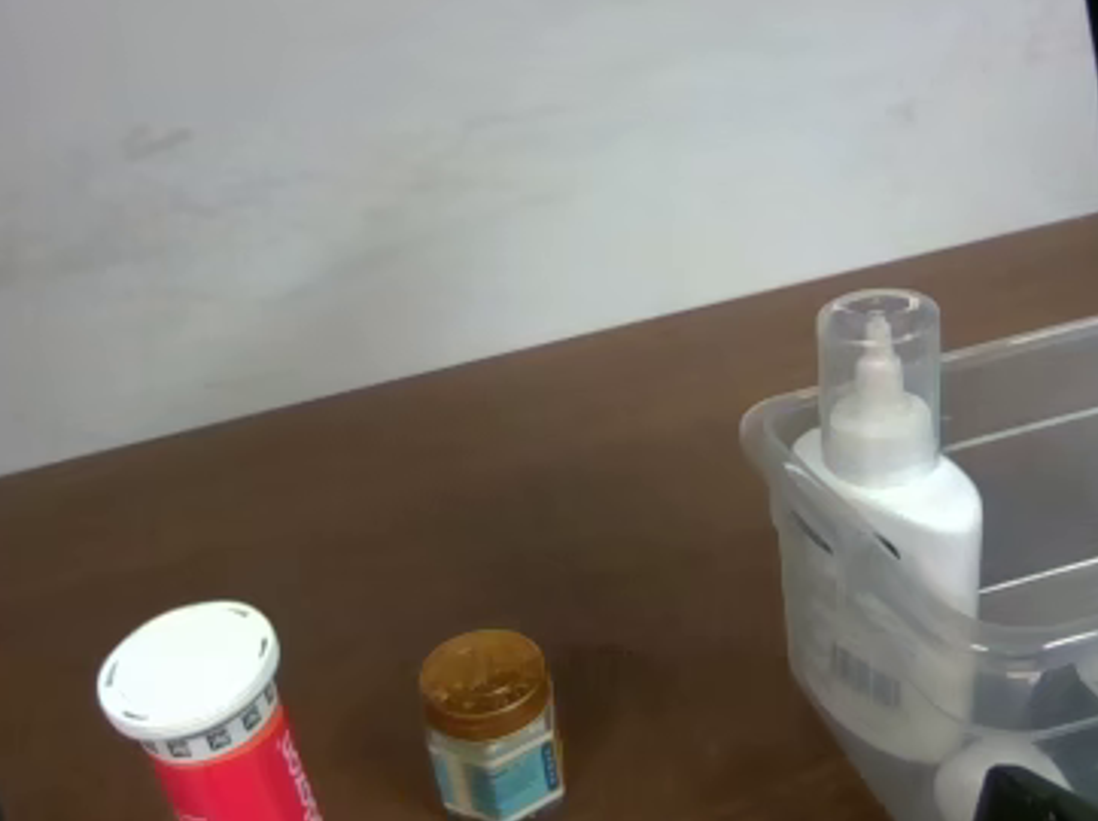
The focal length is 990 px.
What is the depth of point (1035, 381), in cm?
33.4
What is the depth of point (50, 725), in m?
0.391
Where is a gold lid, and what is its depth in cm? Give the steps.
Location: (485, 673)
Edge pixels: (423, 697), (545, 673)
Apparent span = √((545 − 423)² + (697 − 673)²) = 124 px
Physical span ≈ 3.7 cm
Distance = focal length × physical span ÷ apparent span = 990 × 3.7 ÷ 124 = 29.5 cm
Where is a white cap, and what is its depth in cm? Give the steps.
Location: (196, 661)
Edge pixels: (105, 711), (271, 628)
Apparent span = √((271 − 105)² + (711 − 628)²) = 186 px
Physical span ≈ 3.3 cm
Distance = focal length × physical span ÷ apparent span = 990 × 3.3 ÷ 186 = 17.6 cm
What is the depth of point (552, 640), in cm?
38.5
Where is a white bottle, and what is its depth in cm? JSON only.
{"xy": [871, 454], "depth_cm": 26.2}
